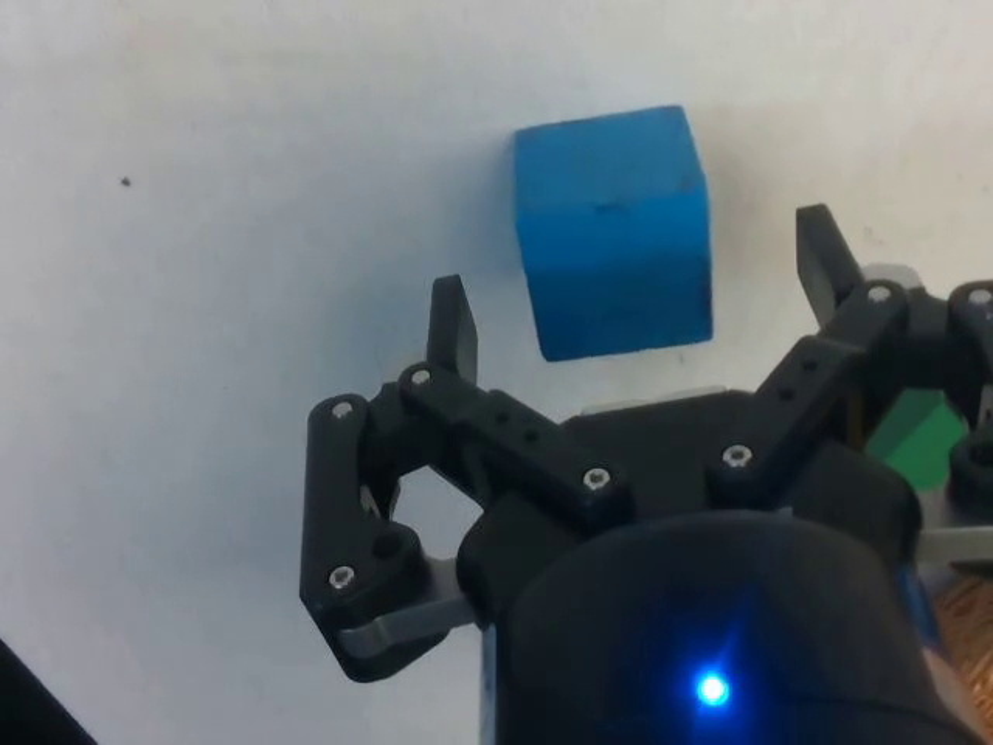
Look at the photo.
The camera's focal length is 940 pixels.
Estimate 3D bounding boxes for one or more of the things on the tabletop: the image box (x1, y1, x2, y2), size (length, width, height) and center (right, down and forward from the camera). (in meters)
blue cube: [515, 107, 712, 360]; [0.047, 0.046, 0.056]; [0.032, -0.041, 0.268] m

